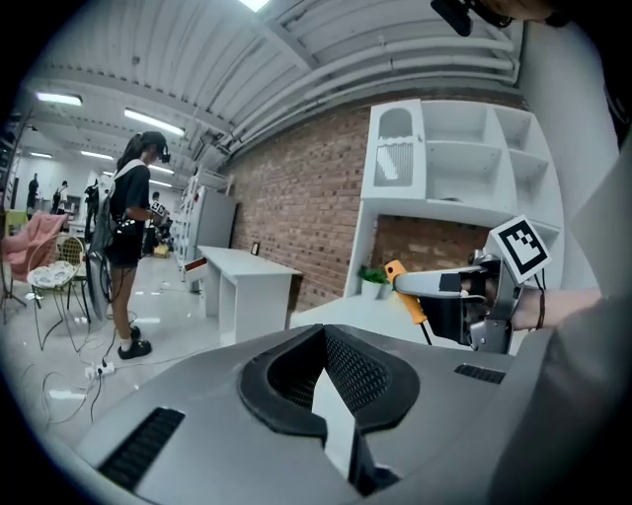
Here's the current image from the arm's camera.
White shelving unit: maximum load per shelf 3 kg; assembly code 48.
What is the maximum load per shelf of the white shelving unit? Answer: The maximum load per shelf is 3 kg.
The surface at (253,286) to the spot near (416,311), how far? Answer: ~3 ft
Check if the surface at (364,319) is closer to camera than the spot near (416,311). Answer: No
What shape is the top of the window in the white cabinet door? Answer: The top of the window is arched.
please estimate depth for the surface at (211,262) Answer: ~4 ft
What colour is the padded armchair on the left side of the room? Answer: The armchair is pink.
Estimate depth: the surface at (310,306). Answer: ~4 ft
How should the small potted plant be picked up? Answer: Grip the pot, not the leaves.
